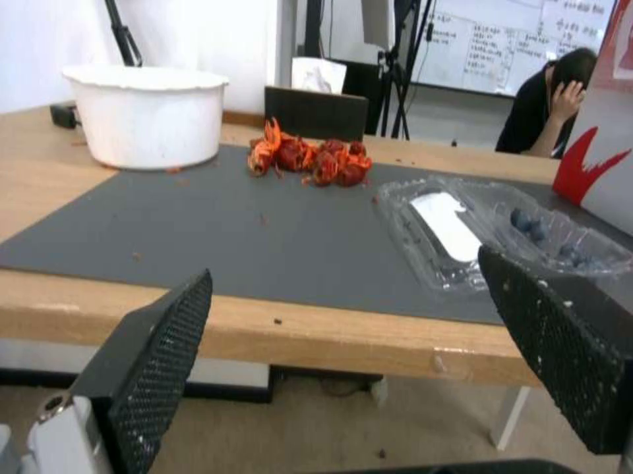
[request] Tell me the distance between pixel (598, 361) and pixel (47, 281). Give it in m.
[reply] 0.321 metres.
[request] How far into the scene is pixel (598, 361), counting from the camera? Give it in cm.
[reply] 6.9 centimetres.
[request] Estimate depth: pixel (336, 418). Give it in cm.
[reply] 115.3 centimetres.
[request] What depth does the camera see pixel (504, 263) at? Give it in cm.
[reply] 10.3 centimetres.
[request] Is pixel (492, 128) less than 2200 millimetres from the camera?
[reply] No.
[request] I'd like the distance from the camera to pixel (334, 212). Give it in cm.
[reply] 40.4 centimetres.
